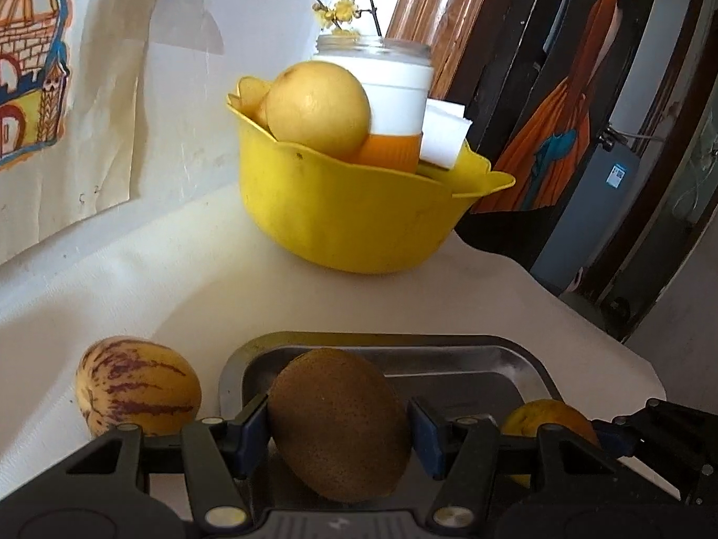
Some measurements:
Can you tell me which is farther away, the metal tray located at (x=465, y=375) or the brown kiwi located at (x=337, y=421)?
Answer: metal tray
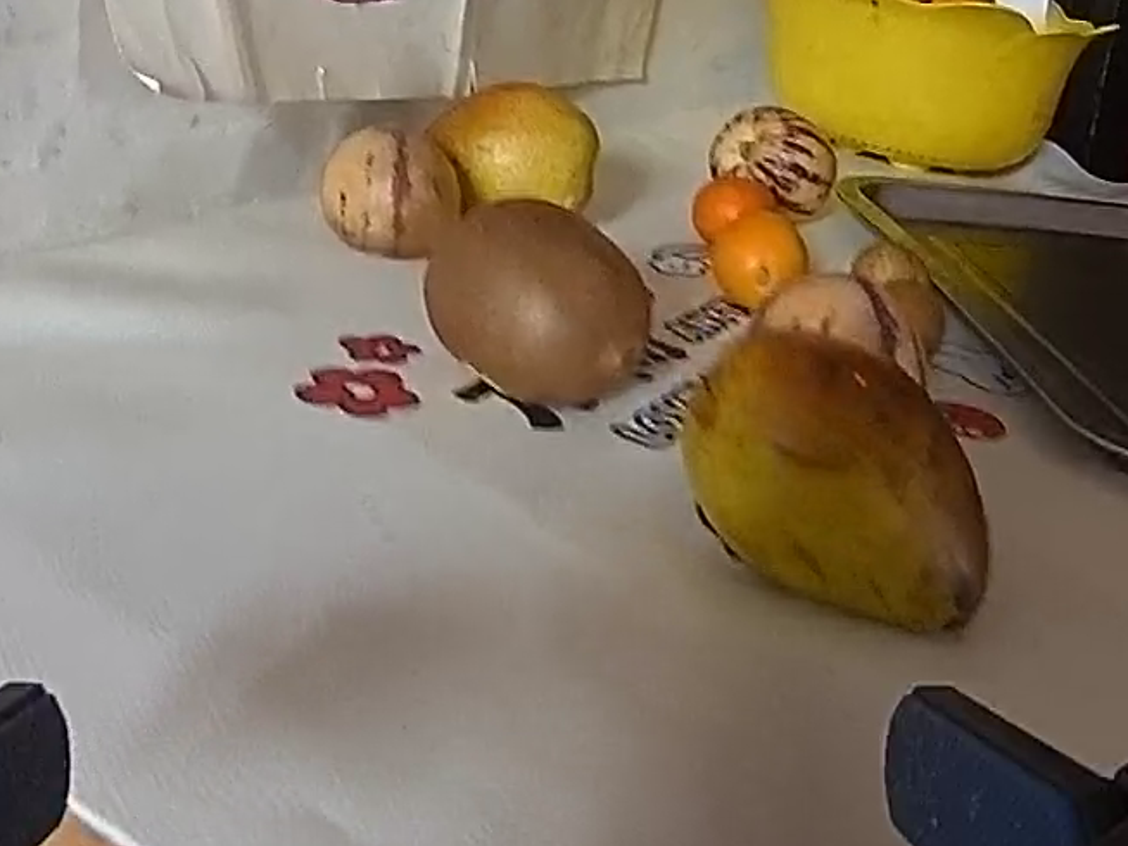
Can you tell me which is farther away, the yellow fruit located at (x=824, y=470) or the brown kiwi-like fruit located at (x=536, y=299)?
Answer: brown kiwi-like fruit
